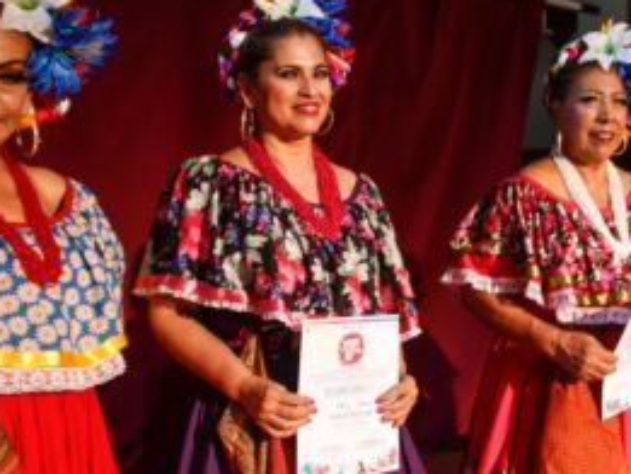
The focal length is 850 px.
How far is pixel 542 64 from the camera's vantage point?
8841 mm

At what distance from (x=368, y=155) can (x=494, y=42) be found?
86 cm

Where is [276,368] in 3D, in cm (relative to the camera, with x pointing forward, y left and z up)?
(167, 7, -25)

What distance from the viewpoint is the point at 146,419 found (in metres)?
3.11

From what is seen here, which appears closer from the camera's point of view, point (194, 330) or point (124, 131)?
point (194, 330)

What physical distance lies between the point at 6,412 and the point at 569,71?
1.48m

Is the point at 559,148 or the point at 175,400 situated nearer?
the point at 559,148

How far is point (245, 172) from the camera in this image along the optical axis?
1.72m

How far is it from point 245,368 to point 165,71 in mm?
1798

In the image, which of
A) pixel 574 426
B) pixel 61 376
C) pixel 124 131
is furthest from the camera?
pixel 124 131

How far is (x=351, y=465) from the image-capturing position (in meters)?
1.64

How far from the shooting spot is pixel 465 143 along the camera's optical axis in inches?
150

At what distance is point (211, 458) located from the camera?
166cm

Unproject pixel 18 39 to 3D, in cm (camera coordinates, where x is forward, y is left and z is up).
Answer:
(154, 50, 34)

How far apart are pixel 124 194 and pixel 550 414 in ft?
5.81

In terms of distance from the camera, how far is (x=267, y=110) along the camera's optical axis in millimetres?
1793

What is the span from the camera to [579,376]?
1.86 m

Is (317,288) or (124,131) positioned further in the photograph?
(124,131)

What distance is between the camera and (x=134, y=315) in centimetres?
298

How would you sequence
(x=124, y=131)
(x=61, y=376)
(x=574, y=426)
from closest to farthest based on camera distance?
1. (x=61, y=376)
2. (x=574, y=426)
3. (x=124, y=131)

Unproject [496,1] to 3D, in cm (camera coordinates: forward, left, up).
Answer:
(382, -84, 109)

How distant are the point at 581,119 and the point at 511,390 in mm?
699

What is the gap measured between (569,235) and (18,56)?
3.98 feet
